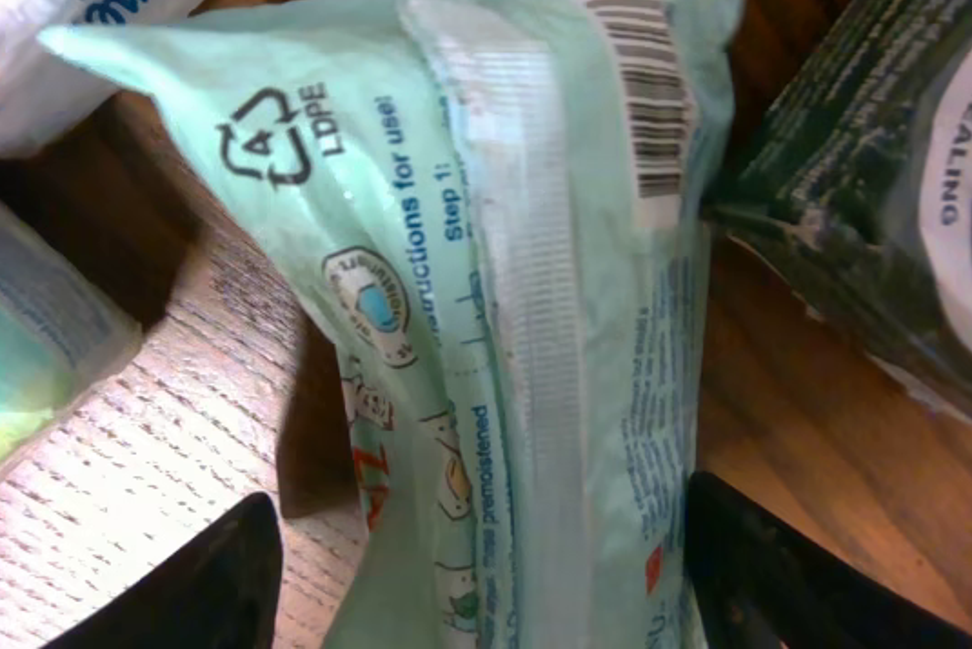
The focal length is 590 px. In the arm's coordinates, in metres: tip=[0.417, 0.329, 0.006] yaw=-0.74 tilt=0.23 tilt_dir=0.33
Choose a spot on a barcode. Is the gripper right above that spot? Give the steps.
Barcode: at (662, 177)
Spot straight below the gripper: (464, 536)
Error right in the picture ≈ 0.021 m
Error up in the picture ≈ 0.056 m
Picture right, in the arm's axes = (cos(yaw), sin(yaw)) = (cos(-0.74), sin(-0.74)) = (0.738, -0.674)
Picture up, in the arm's axes = (-sin(yaw), cos(yaw)) = (0.674, 0.738)
Move = error right × picture right + error up × picture up = 0.021 × (0.738, -0.674) + 0.056 × (0.674, 0.738) = (0.053, 0.027) m
Target = tip + move = (0.417, 0.329) + (0.053, 0.027) = (0.470, 0.356) m
Length of the move = √(0.053² + 0.027²) = 0.059 m
Lined up (within 0.02 m)? 0.059 ≥ 0.02, so no
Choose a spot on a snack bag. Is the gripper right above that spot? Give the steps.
Snack bag: at (8, 333)
Spot straight below the gripper: (464, 536)
Error right in the picture ≈ -0.052 m
Error up in the picture ≈ 0.039 m
Picture right, in the arm's axes = (cos(yaw), sin(yaw)) = (cos(-0.74), sin(-0.74)) = (0.738, -0.674)
Picture up, in the arm's axes = (-sin(yaw), cos(yaw)) = (0.674, 0.738)
Move = error right × picture right + error up × picture up = -0.052 × (0.738, -0.674) + 0.039 × (0.674, 0.738) = (-0.012, 0.064) m
Target = tip + move = (0.417, 0.329) + (-0.012, 0.064) = (0.405, 0.393) m
Length of the move = √((-0.012)² + 0.064²) = 0.065 m
Lined up (within 0.02 m)? 0.065 ≥ 0.02, so no
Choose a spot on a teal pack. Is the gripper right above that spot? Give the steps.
Teal pack: at (404, 128)
Spot straight below the gripper: (464, 536)
Error right in the picture ≈ -0.009 m
Error up in the picture ≈ 0.060 m
Picture right, in the arm's axes = (cos(yaw), sin(yaw)) = (cos(-0.74), sin(-0.74)) = (0.738, -0.674)
Picture up, in the arm's axes = (-sin(yaw), cos(yaw)) = (0.674, 0.738)
Move = error right × picture right + error up × picture up = -0.009 × (0.738, -0.674) + 0.060 × (0.674, 0.738) = (0.034, 0.050) m
Target = tip + move = (0.417, 0.329) + (0.034, 0.050) = (0.451, 0.379) m
Length of the move = √(0.034² + 0.050²) = 0.060 m
Lined up (within 0.02 m)? 0.060 ≥ 0.02, so no
